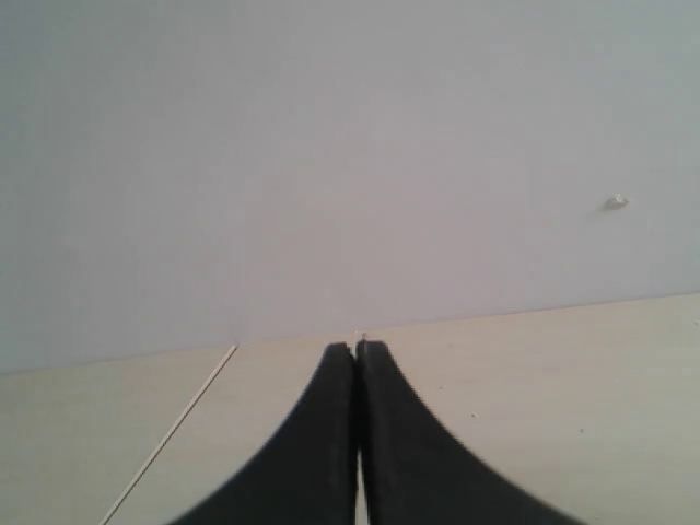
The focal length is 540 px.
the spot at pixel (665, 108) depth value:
567 mm
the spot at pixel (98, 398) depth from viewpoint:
720 mm
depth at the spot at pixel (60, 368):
847 mm
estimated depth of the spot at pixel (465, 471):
69 mm
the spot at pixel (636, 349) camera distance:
561 mm
